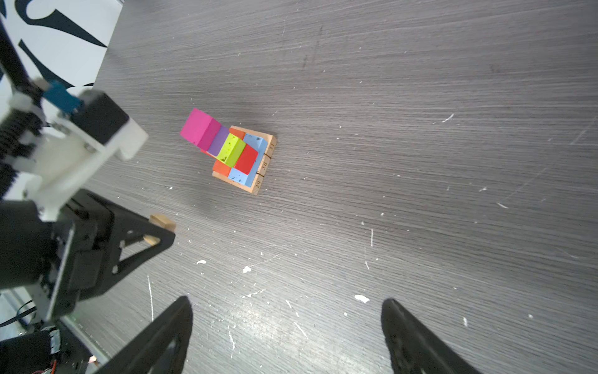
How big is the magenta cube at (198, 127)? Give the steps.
Physical size ~ 3.3 cm
Endpoints: (186, 120), (214, 137)
Size in the image = sqrt((214 - 186)**2 + (137 - 120)**2) = 33 px
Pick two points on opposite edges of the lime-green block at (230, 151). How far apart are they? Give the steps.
Physical size ~ 2.9 cm
Endpoints: (224, 163), (238, 137)
Size in the image = sqrt((238 - 224)**2 + (163 - 137)**2) = 30 px
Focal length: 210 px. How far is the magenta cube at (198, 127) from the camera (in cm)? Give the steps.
Distance from the camera = focal length * physical size / size in the image = 210 * 3.3 / 33 = 21.0 cm
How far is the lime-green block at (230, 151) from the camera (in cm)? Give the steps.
Distance from the camera = focal length * physical size / size in the image = 210 * 2.9 / 30 = 20.3 cm
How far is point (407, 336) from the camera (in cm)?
7.3
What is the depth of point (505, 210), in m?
0.18
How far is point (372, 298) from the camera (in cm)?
20.3
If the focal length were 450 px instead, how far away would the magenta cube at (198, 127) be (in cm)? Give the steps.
Distance from the camera = focal length * physical size / size in the image = 450 * 3.3 / 33 = 45.0 cm
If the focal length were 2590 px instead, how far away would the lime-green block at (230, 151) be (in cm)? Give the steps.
Distance from the camera = focal length * physical size / size in the image = 2590 * 2.9 / 30 = 250.4 cm
